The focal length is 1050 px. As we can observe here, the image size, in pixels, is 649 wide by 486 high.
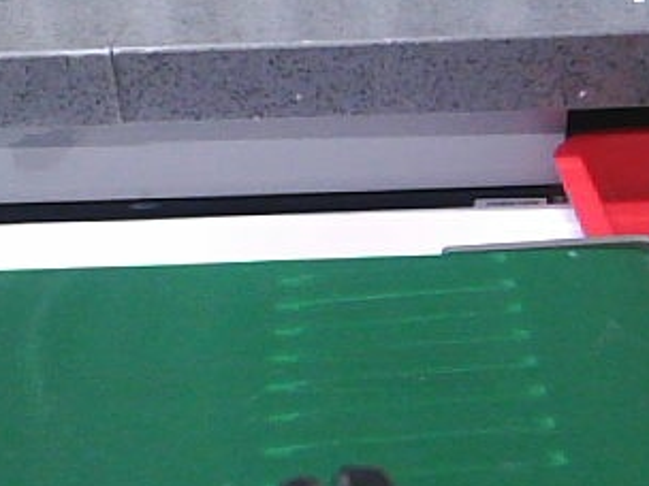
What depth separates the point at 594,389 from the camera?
0.300m

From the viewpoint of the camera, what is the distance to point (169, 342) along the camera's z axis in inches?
13.08

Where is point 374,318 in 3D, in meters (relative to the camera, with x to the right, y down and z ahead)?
(0.016, 0.024, 0.337)

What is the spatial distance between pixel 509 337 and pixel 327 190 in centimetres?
25.7

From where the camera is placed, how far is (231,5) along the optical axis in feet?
1.862

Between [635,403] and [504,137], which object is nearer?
[635,403]

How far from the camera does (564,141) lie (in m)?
0.535

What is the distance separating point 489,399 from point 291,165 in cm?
28.2

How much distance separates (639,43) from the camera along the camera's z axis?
49.5 centimetres

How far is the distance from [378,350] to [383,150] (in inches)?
9.55

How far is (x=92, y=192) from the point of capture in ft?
1.878

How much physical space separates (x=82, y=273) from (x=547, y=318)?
16.2 centimetres

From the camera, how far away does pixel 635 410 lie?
29.1cm

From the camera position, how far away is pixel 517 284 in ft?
1.150

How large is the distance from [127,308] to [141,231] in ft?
0.682

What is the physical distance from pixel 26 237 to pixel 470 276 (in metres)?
0.288

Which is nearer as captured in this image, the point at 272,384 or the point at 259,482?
the point at 259,482

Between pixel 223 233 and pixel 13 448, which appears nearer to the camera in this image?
pixel 13 448

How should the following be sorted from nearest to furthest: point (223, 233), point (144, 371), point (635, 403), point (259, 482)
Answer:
point (259, 482), point (635, 403), point (144, 371), point (223, 233)

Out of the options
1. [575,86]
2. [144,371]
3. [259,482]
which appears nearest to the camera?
[259,482]

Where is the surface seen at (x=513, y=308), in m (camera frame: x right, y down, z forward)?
(0.061, 0.021, 0.339)

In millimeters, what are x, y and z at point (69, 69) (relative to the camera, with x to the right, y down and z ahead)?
(-124, -84, 515)

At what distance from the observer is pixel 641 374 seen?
1.002ft
